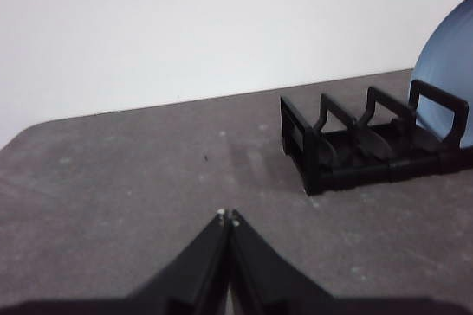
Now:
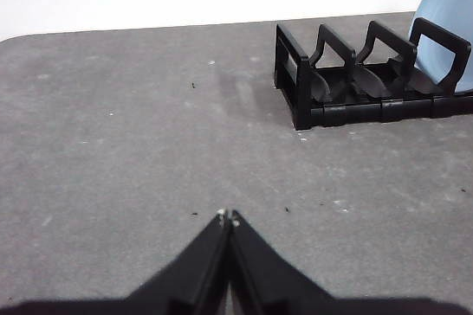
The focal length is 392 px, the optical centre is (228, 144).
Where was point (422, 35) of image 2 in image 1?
[421, 96]
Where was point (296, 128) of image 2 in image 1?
[308, 194]
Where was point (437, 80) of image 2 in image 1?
[441, 137]
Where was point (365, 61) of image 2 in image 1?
[369, 123]
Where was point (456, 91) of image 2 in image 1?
[462, 146]
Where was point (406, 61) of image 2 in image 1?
[407, 122]
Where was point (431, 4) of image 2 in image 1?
[426, 66]
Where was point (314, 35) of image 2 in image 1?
[318, 100]
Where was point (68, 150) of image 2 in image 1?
[89, 232]
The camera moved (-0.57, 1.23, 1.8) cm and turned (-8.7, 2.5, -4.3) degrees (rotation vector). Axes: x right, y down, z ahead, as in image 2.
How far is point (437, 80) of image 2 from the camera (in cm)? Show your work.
Match in image 1: (441, 137)
Lens distortion: small
Corrected for the turn = (441, 137) rotated by (8.7, -2.5, 4.3) degrees = (424, 93)
Shift in x = 424 - 437 = -13 px
Pixels from centre = 424 - 228 = 196 px
Depth = (focal length * move right - pixels from centre * move ahead) / shift = (392 * (-0.57) - 196 * 1.8) / (-13) = (-223.44 - 352.8) / (-13) = -576.24 / (-13) = 44.3 cm
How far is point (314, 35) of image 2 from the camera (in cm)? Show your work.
Match in image 1: (318, 100)
Lens distortion: small
Corrected for the turn = (318, 100) rotated by (8.7, -2.5, 4.3) degrees = (308, 45)
Shift in y = 45 - 35 = 10 px
Pixels from centre = 45 - 144 = -99 px
Depth = (focal length * move down - pixels from centre * move ahead) / shift = (392 * 1.23 - (-99) * 1.8) / 10 = (482.16 - (-178.2)) / 10 = 660.36 / 10 = 66.0 cm
